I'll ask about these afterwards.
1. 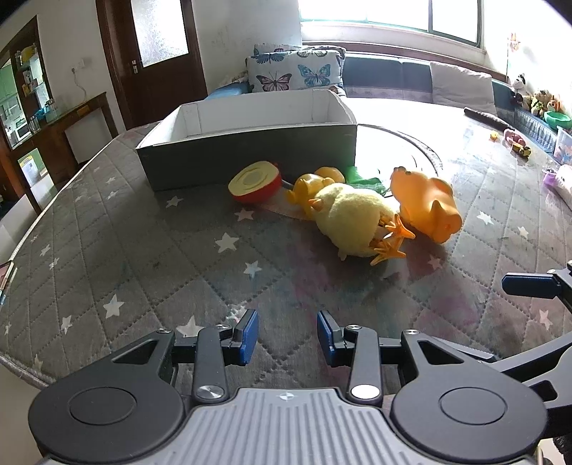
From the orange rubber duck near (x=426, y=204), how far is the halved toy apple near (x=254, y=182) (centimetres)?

Approximately 17.0 centimeters.

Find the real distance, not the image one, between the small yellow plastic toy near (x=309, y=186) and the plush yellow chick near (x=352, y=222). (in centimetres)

Approximately 6.5 centimeters.

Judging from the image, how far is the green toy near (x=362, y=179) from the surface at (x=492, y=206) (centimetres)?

Approximately 18.4 centimeters.

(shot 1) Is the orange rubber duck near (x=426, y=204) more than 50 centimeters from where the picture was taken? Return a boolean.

False

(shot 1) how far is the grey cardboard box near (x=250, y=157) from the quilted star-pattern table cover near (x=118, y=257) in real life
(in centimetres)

Approximately 19.1 centimeters.

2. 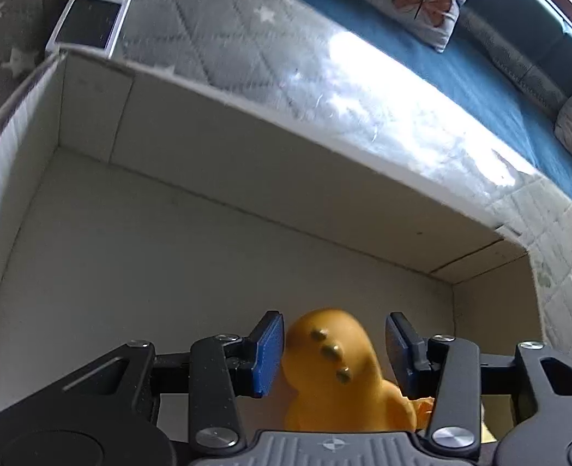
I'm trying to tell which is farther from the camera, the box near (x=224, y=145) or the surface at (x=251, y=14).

The surface at (x=251, y=14).

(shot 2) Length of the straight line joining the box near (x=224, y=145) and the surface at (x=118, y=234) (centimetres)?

Approximately 6.6 centimeters.

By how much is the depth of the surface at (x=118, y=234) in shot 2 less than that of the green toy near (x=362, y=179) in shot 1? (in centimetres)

8.1 centimeters.

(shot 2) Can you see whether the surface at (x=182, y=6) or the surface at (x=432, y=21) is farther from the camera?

The surface at (x=432, y=21).

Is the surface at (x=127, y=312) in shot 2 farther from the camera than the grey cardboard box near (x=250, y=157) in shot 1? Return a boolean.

False

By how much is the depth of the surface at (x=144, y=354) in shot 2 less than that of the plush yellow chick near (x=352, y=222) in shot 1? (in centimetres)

10.2 centimeters.

